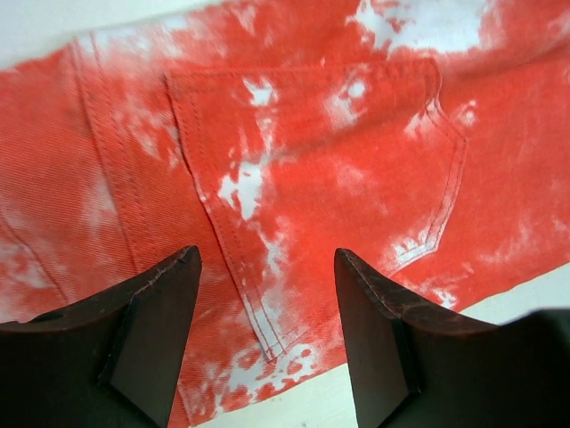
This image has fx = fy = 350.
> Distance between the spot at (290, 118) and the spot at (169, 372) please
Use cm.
Around 12.5 cm.
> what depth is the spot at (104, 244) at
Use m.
Around 0.156 m.
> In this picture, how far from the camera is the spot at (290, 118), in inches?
Around 6.9 in.
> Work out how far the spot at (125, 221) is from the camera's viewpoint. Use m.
Around 0.155 m.
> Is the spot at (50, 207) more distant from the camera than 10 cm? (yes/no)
Yes.
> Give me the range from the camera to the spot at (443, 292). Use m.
Around 0.235 m.
